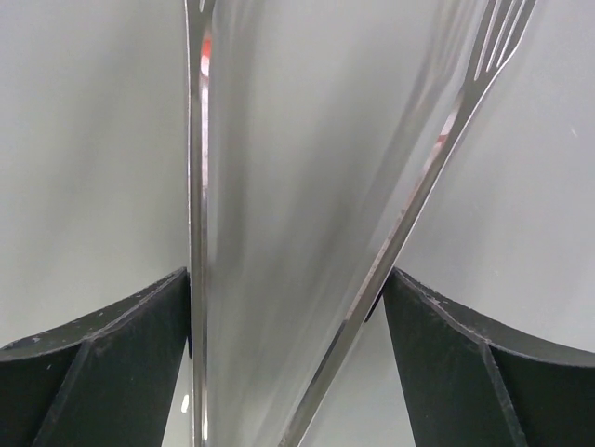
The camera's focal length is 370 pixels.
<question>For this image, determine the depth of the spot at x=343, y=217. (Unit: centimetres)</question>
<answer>~15.5 centimeters</answer>
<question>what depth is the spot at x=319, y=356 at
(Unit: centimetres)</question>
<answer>~15.9 centimeters</answer>
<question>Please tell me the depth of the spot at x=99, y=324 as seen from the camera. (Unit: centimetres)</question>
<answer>~8.7 centimeters</answer>
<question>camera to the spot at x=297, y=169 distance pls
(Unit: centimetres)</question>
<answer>~15.2 centimeters</answer>
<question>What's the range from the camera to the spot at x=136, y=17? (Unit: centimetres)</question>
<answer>~14.4 centimeters</answer>
